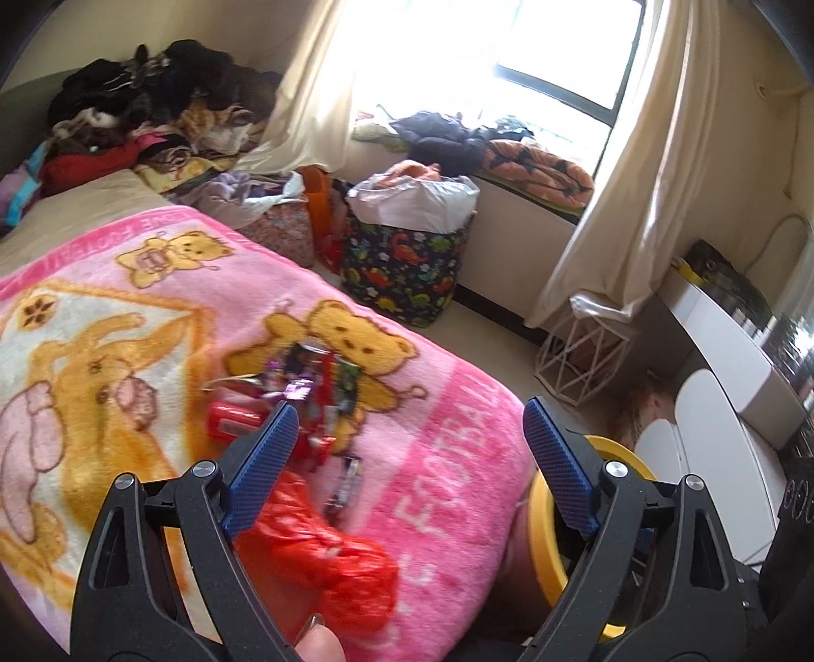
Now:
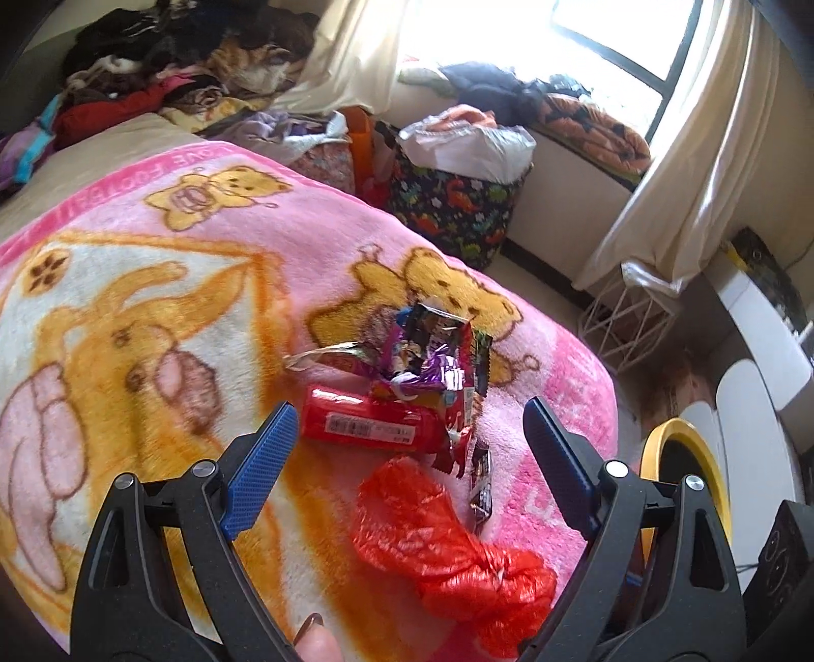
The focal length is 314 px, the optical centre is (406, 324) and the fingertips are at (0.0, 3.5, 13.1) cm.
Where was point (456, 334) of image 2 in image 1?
[322, 365]
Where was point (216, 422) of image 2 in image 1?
[152, 423]
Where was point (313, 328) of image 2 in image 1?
[228, 364]
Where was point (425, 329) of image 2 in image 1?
[300, 362]
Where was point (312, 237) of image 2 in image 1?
[240, 295]
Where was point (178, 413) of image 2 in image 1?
[129, 417]
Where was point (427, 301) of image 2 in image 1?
[318, 342]
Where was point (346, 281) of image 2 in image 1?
[258, 329]
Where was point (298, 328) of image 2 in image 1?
[217, 363]
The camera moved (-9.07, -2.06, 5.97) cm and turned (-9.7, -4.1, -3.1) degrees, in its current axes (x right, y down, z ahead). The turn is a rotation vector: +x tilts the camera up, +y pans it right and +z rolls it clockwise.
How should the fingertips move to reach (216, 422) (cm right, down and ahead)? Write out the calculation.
In image 1: (152, 423)
Lens distortion: too large to triangulate
Depth by eye ≈ 16.3 cm
Right of the camera ≈ -11.9 cm
Down from the camera ≈ 6.1 cm
From the fingertips = (right, down, depth) − fingertips = (-11.9, 6.1, 16.3) − (0.0, 3.5, 13.1) = (-11.9, 2.6, 3.2) cm
Would the fingertips close on that exact spot? no
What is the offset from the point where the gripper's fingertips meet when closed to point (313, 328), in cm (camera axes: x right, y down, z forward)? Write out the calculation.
In image 1: (228, 364)
Lens distortion: too large to triangulate
Depth by eye ≈ 24.2 cm
Right of the camera ≈ -7.4 cm
Down from the camera ≈ 0.4 cm
From the fingertips = (right, down, depth) − fingertips = (-7.4, 0.4, 24.2) − (0.0, 3.5, 13.1) = (-7.4, -3.1, 11.1) cm
Would the fingertips close on that exact spot? no
